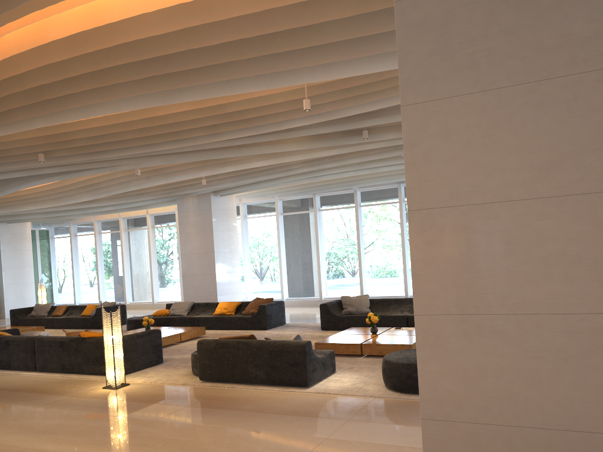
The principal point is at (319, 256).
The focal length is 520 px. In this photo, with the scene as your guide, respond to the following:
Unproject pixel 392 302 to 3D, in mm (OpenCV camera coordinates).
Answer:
(1548, 992, 11091)

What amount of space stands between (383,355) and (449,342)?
4927 mm

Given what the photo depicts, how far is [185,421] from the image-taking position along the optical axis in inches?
213

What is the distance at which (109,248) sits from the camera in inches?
806

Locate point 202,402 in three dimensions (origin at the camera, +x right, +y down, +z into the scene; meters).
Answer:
(-1.37, 1.72, 6.10)

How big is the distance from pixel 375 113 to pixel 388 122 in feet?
0.78

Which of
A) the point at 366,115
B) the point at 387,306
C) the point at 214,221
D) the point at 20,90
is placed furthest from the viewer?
the point at 214,221

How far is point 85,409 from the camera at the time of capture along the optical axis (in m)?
6.15

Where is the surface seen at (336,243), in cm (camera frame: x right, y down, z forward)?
(53, -38, 1628)

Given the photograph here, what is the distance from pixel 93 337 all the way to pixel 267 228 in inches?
382

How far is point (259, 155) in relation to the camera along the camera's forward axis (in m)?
10.4

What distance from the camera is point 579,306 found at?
2743 millimetres

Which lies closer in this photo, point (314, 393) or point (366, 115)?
point (314, 393)

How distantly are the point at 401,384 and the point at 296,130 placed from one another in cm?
433

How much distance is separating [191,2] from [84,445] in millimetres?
4257

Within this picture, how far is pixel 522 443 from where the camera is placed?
289 centimetres

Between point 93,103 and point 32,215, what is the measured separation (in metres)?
13.5

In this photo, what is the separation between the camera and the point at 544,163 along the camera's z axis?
2.79m

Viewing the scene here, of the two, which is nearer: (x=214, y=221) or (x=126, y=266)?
(x=214, y=221)

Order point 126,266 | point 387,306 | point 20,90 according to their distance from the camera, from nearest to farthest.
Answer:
point 20,90 → point 387,306 → point 126,266

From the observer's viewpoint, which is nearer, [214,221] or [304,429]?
[304,429]

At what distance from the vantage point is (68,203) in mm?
14748

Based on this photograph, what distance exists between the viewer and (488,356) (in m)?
2.95
